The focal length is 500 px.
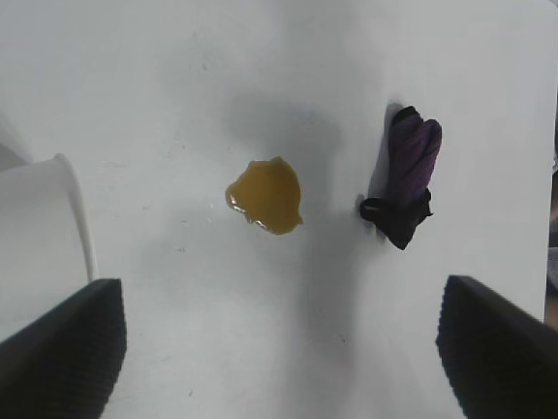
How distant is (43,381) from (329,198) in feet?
1.015

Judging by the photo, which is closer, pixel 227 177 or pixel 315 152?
pixel 227 177

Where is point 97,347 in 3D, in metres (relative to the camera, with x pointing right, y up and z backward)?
(-0.038, -0.029, -0.108)

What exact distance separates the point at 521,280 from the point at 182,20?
1.698 ft

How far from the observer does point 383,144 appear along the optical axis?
41.7 cm

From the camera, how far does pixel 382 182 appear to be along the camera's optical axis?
42.1cm

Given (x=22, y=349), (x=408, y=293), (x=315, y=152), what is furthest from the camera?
(x=408, y=293)

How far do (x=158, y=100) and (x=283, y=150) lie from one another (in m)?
0.098

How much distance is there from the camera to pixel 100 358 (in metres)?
0.109

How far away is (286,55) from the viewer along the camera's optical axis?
341 millimetres

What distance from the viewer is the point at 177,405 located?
1.038ft

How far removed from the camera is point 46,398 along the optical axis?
0.289 feet

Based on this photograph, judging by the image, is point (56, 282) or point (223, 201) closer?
point (56, 282)

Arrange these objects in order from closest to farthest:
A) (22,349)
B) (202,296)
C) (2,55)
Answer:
(22,349) → (2,55) → (202,296)

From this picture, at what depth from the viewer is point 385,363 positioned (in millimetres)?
448

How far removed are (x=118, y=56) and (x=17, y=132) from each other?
65 millimetres

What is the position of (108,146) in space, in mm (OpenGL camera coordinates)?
(-92, 34, -271)

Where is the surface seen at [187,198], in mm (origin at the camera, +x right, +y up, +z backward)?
(-56, 7, -305)

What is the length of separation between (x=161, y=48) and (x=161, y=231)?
10.5 cm

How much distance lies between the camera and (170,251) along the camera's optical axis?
0.990 ft

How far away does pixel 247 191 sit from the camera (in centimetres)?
33.2

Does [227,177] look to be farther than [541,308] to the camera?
No

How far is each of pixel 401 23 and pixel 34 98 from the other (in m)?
0.298
